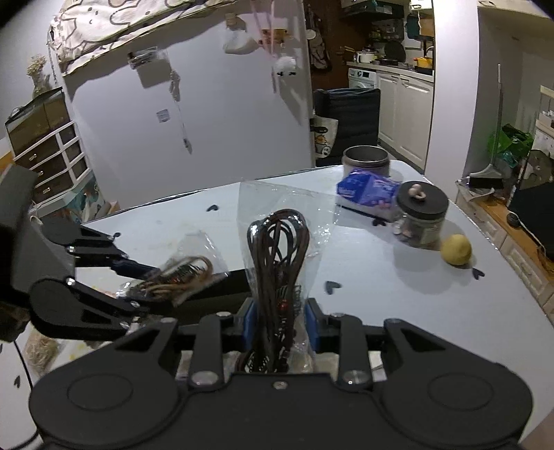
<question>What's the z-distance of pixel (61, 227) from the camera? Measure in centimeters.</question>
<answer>17.7 centimeters.</answer>
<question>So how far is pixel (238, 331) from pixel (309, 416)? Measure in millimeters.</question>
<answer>52 millimeters.</answer>
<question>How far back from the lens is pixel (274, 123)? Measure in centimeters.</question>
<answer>110.9 centimeters.</answer>
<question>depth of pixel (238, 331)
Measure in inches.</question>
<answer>3.6 inches.</answer>
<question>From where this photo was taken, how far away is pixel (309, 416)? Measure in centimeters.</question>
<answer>4.4 centimeters.</answer>
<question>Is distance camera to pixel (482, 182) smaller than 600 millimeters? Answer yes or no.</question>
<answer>No.</answer>
